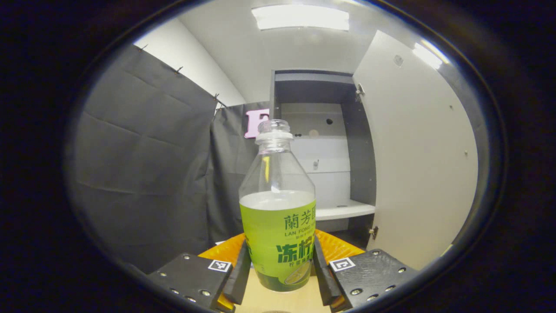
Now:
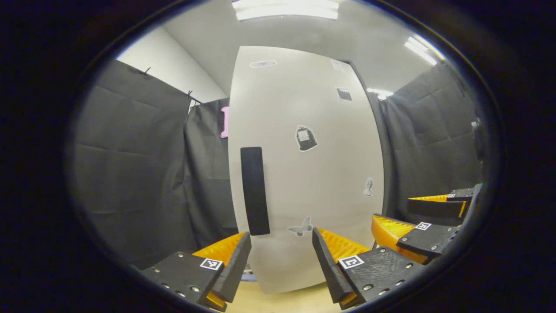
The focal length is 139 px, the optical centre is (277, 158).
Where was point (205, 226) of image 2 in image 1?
[220, 216]
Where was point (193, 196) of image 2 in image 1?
[213, 187]
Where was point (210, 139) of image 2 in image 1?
[234, 138]
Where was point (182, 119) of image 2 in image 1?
[209, 119]
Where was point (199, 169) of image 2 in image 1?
[222, 163]
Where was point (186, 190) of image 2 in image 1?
[208, 182]
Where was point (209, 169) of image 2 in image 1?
[232, 163]
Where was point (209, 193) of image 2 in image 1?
[229, 184]
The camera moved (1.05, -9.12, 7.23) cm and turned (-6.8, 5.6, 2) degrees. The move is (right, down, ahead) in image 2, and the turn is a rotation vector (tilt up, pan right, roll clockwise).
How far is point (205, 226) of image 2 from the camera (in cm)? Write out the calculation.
Match in image 1: (220, 216)
Lens distortion: too large to triangulate
Estimated depth ≈ 49.0 cm
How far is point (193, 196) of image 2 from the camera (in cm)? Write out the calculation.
Match in image 1: (213, 187)
Lens distortion: too large to triangulate
Estimated depth ≈ 50.8 cm
